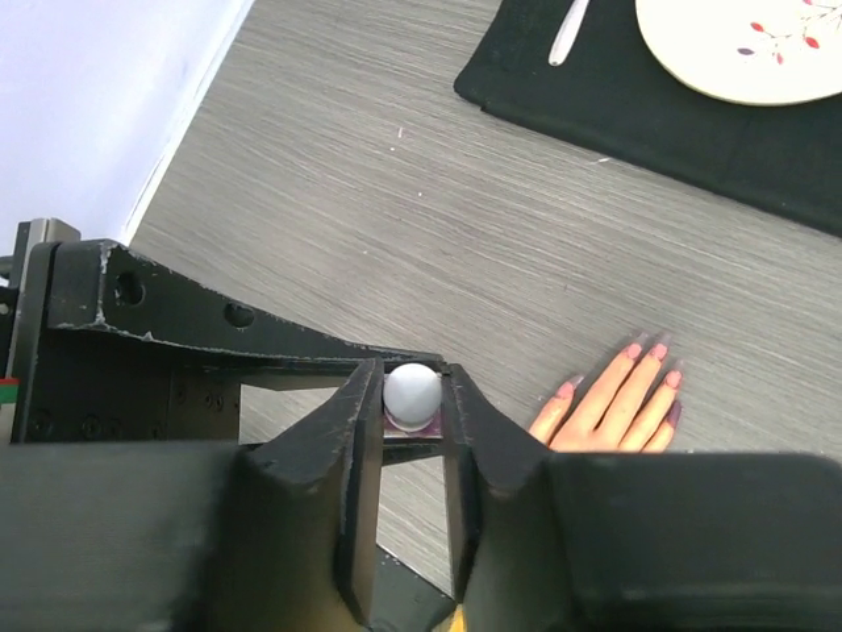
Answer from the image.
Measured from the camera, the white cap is 13.2 cm away.
